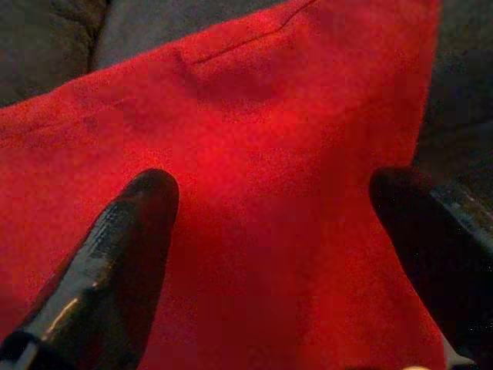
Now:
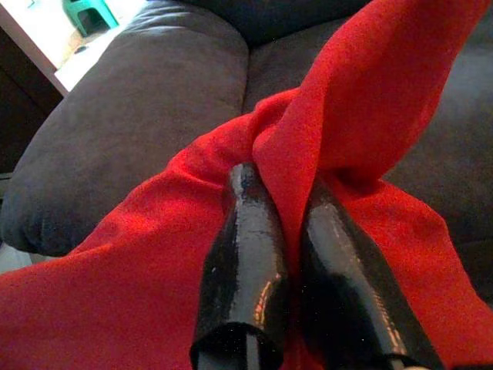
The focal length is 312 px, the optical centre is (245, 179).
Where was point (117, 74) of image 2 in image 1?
out of view
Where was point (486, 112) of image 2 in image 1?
out of view
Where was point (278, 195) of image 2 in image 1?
moved
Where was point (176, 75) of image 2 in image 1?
out of view
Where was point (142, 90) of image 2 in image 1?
out of view
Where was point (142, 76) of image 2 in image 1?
out of view
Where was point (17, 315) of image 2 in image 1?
out of view
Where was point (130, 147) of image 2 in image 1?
out of view
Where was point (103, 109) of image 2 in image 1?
out of view
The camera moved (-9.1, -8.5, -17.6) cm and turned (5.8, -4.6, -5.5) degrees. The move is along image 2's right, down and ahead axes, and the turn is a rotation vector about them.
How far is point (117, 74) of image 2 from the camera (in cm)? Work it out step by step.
Match in image 1: out of view, so can't triangulate
Depth by eye ≈ 48.4 cm
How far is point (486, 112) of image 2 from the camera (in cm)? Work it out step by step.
Match in image 1: out of view, so can't triangulate
Depth by eye ≈ 37.1 cm
